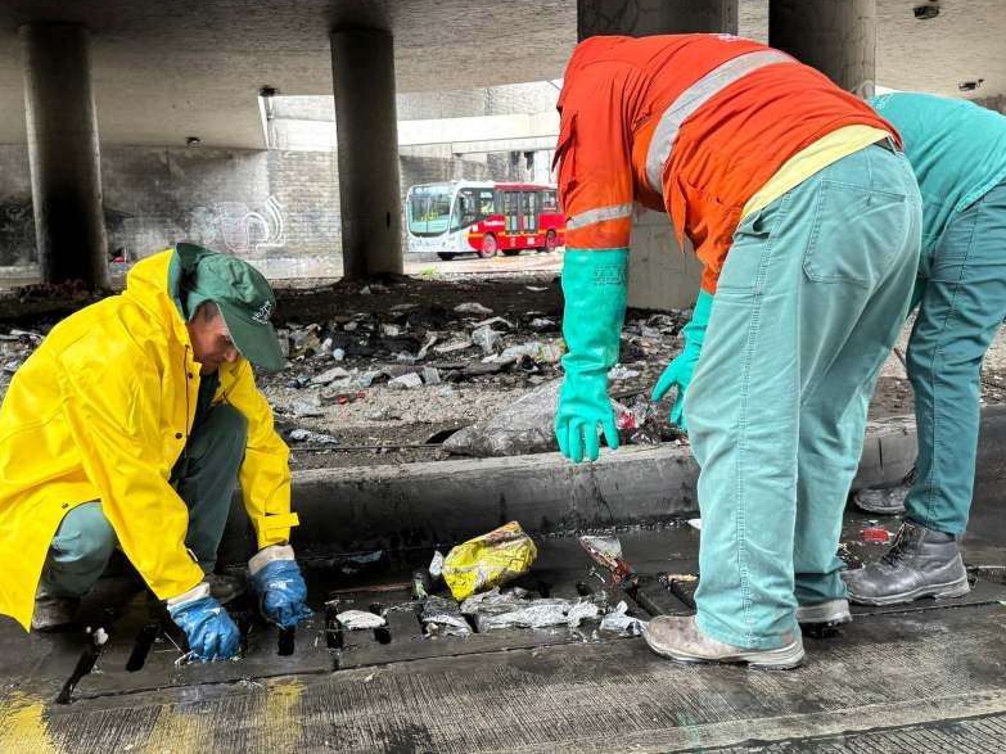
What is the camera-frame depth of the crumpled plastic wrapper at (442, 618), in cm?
268.0
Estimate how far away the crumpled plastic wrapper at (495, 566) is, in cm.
289.6
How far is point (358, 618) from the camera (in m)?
2.660
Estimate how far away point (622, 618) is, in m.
2.574
